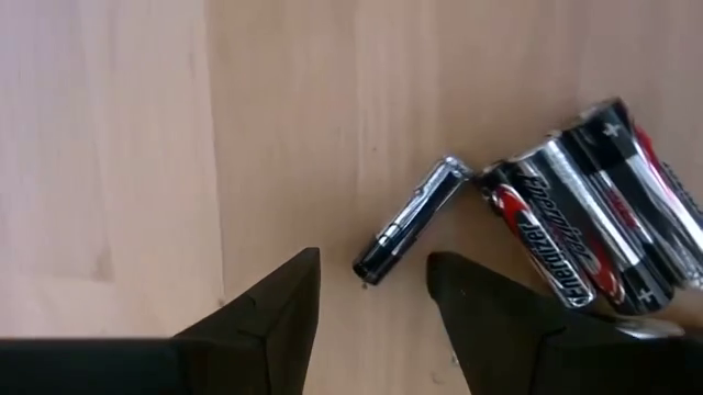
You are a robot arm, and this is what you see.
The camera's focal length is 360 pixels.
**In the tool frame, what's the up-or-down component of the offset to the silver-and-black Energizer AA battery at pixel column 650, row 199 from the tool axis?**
Just 31 millimetres up.

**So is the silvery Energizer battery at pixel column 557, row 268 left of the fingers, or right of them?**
Right, that's it.

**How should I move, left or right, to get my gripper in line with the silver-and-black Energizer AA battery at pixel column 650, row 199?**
The answer is right.

